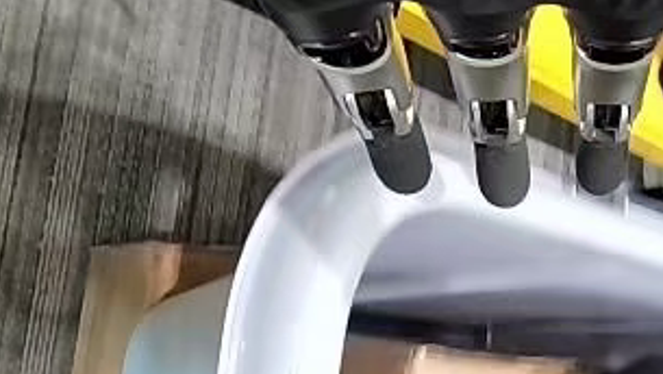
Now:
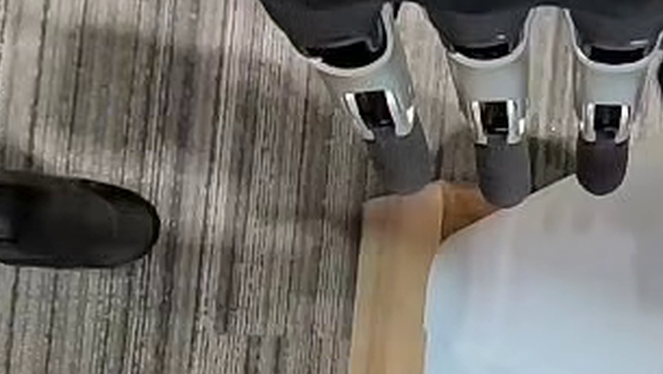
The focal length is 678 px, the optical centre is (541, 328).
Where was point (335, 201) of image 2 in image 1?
[55, 244]
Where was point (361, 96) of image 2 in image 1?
on the gripper
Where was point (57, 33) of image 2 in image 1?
out of view
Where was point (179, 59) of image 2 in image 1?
out of view
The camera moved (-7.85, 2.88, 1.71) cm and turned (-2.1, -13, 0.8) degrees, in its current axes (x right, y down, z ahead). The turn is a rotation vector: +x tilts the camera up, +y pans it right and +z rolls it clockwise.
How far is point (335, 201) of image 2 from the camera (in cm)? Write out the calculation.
In image 1: (55, 244)
Lens distortion: small
With the camera's turn undone = (55, 244) rotated by (2.1, 13, -0.8) degrees = (256, 235)
Parallax in x = 256 − 335 = -79 px
Pixels from centre = 256 − 541 = -285 px
Depth = (focal length × move right − pixels from centre × move ahead) ÷ parallax = (678 × (-7.85) − (-285) × 1.71) ÷ (-79) = (-5322.3 − (-487.35)) ÷ (-79) = -4834.95 ÷ (-79) = 61.2 cm
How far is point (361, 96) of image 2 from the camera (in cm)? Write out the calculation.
In image 1: it moves with the camera, so can't triangulate
Depth by eye ≈ 13.4 cm
